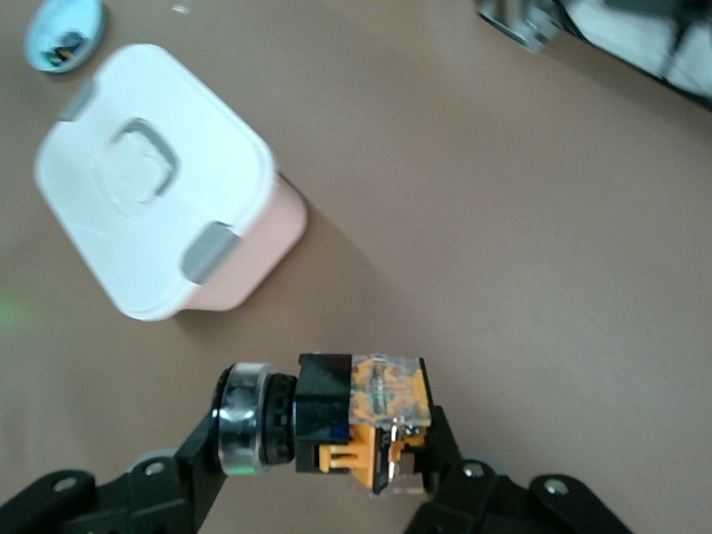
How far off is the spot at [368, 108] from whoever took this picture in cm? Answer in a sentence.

The spot at [368, 108] has a depth from the camera of 59.0 centimetres.

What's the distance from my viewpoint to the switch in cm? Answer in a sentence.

The distance between the lens and the switch is 12.3 centimetres.

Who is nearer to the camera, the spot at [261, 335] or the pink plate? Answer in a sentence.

I can't answer that: there isn't a pink plate in the photo.

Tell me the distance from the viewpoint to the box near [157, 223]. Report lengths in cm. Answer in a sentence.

The box near [157, 223] is at a depth of 46.7 centimetres.

